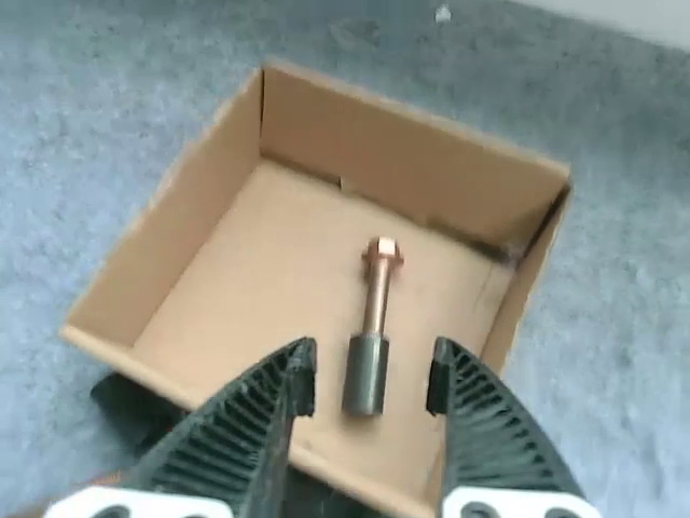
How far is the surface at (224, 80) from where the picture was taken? About 295 millimetres.
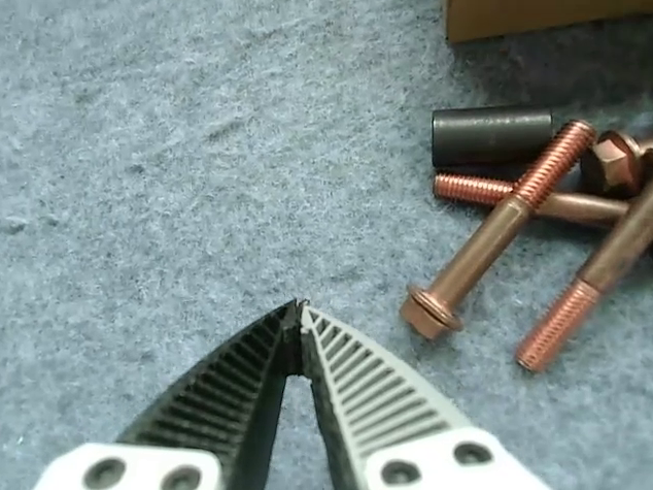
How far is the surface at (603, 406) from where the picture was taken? About 132 millimetres.
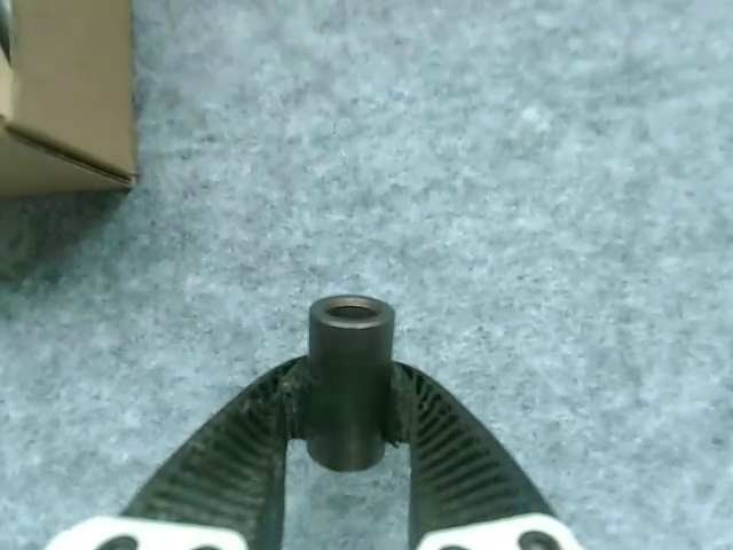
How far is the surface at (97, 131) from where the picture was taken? About 134 millimetres.
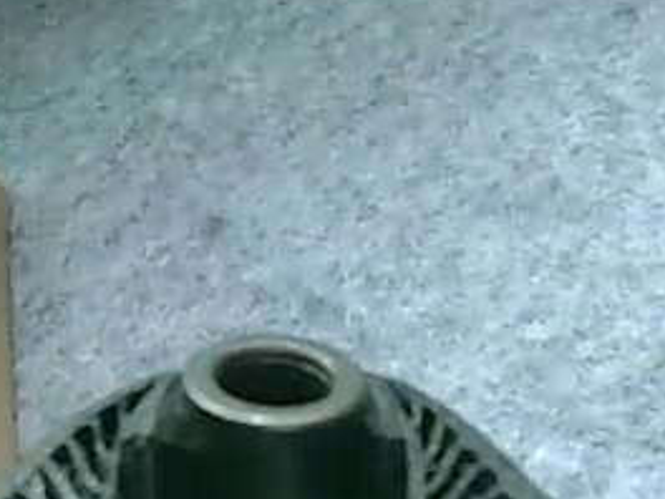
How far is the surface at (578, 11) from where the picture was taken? About 280 millimetres.
